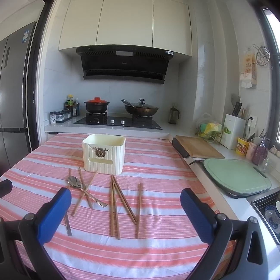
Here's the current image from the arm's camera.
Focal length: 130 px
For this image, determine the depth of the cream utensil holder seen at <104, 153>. 0.468 meters
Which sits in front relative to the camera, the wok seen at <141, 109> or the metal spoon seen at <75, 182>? the metal spoon
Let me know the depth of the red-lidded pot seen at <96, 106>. 1.119 meters
